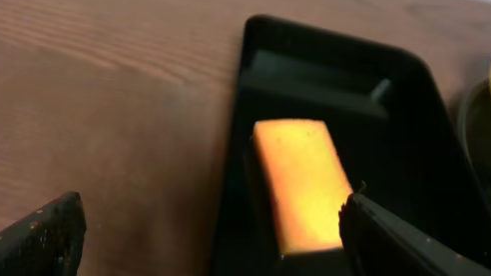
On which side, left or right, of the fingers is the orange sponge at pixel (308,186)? right
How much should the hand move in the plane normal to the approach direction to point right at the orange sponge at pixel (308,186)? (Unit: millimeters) right 66mm / down 79mm
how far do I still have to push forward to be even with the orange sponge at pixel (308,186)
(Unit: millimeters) 100mm
